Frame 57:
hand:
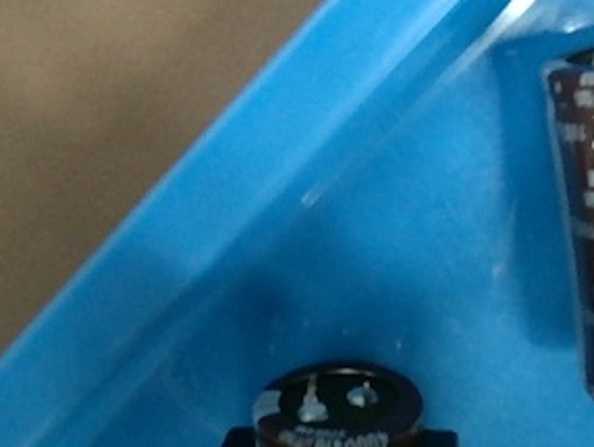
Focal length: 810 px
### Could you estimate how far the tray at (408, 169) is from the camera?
~147 millimeters.

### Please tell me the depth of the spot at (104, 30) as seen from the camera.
~145 millimeters.

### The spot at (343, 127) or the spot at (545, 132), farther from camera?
The spot at (545, 132).

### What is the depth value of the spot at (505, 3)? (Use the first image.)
~136 millimeters.

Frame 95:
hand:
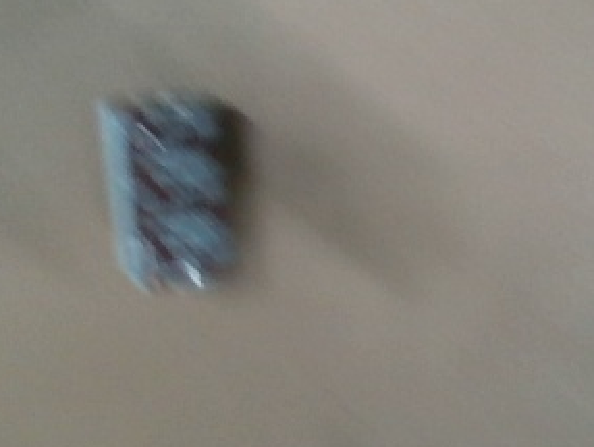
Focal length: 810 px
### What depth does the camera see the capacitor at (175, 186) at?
~215 millimeters.

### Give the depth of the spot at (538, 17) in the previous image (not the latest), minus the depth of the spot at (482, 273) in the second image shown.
-92 millimeters.

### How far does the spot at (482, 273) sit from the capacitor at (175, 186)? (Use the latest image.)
~90 millimeters.

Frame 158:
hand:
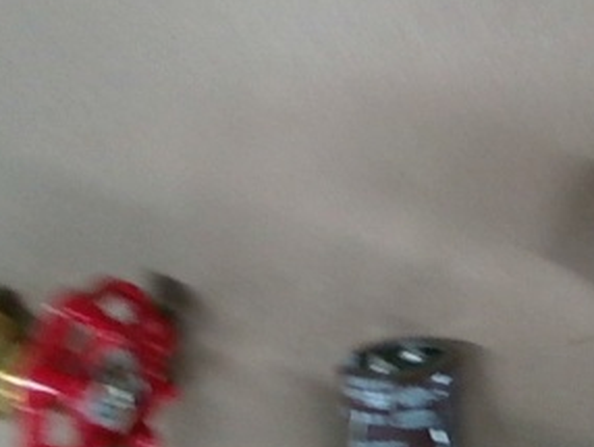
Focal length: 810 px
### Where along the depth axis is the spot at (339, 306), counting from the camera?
~206 millimeters.

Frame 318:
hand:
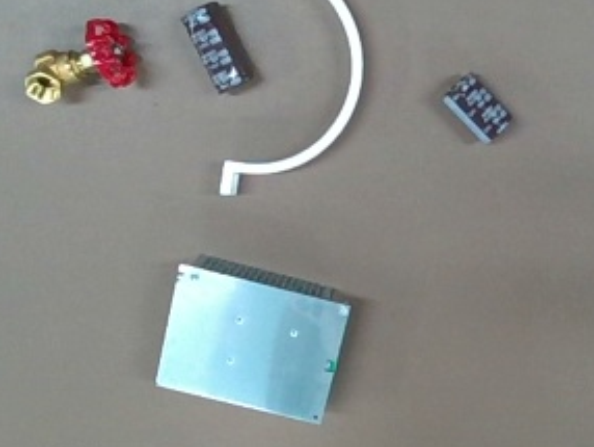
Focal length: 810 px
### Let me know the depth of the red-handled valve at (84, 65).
~600 millimeters.

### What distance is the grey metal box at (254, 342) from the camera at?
~615 millimeters.

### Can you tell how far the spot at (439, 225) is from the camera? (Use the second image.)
~228 millimeters.

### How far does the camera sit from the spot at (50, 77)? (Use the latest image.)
~597 millimeters.

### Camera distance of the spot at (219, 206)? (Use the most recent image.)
~634 millimeters.

